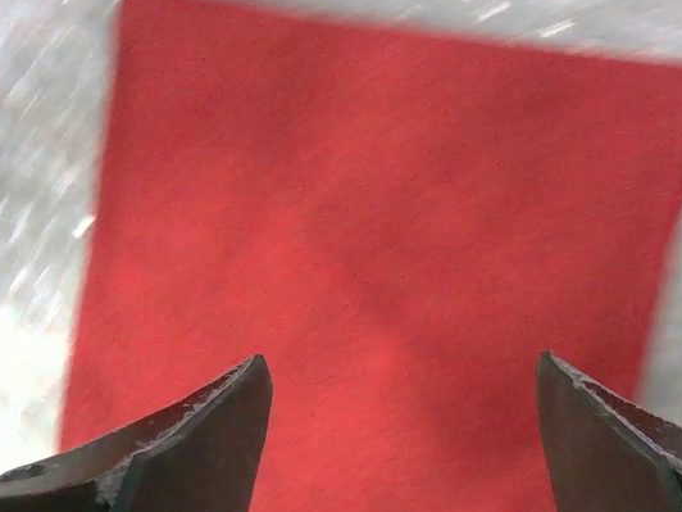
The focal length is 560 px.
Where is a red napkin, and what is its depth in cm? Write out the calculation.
Location: (392, 195)
Endpoints: (89, 274), (641, 352)
Span in the image = √((641 - 89)² + (352 - 274)²) = 557 px
Actual span ≈ 24.9 cm
Distance = focal length · actual span / span in the image = 560 · 24.9 / 557 = 25.0 cm
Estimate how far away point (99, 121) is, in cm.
25.5
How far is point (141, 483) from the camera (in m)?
0.077
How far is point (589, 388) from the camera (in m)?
0.116
